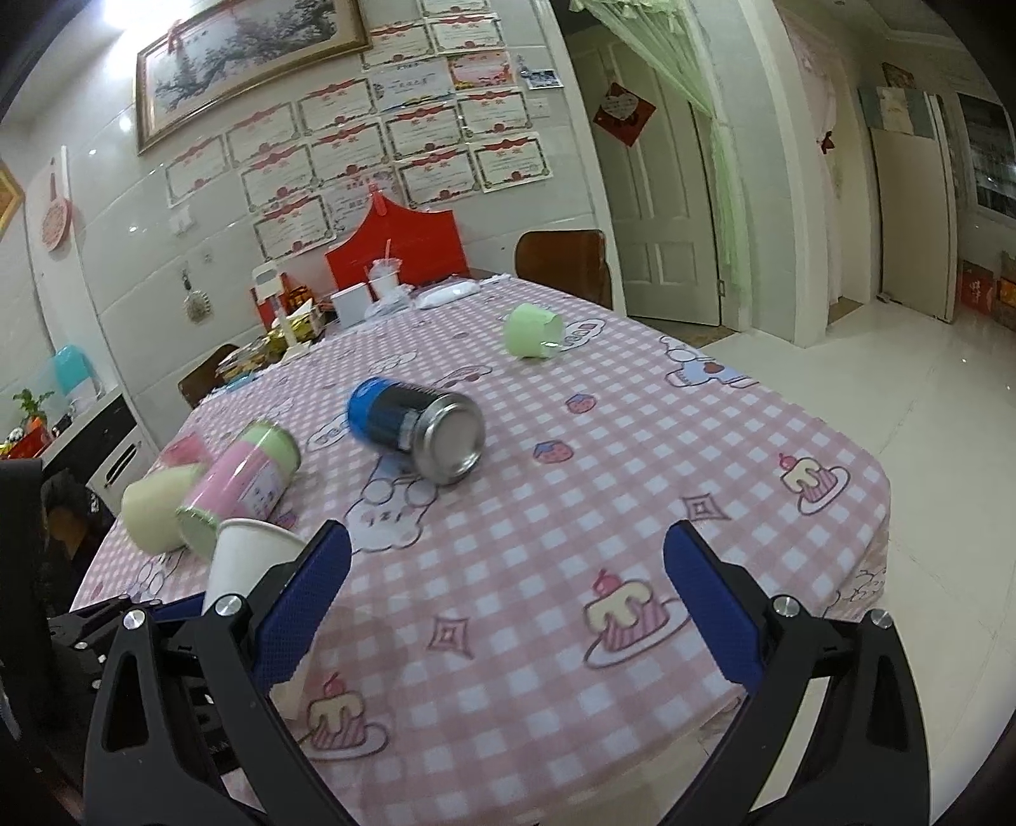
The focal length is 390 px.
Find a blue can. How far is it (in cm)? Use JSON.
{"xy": [428, 426], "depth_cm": 25.6}
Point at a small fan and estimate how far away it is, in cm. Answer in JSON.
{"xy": [195, 305], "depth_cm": 107.7}
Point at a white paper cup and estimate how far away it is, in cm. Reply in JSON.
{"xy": [248, 546], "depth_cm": 15.1}
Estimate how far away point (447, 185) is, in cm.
122.4
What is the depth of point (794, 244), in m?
1.44
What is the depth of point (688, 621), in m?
0.15
